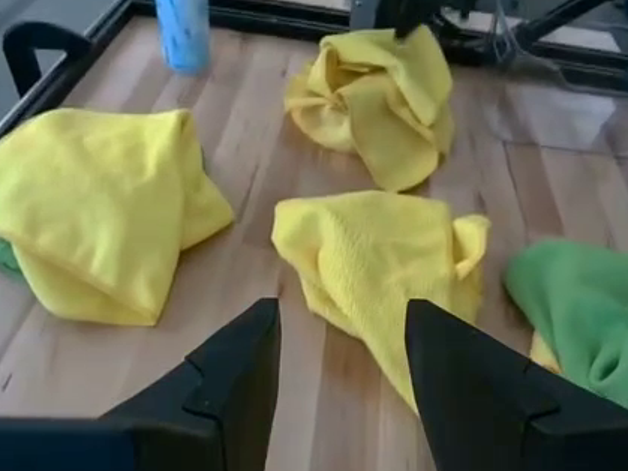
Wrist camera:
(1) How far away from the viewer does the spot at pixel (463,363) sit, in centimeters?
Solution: 7.8 centimeters, roughly.
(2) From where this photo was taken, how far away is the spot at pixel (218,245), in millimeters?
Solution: 421 millimeters.
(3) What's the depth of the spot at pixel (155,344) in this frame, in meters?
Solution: Around 0.354 meters.
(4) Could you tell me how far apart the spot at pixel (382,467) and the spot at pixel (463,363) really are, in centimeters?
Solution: It's about 27.2 centimeters.
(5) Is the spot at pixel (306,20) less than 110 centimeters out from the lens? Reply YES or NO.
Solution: YES
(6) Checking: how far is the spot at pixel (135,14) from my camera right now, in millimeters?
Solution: Around 675 millimeters.
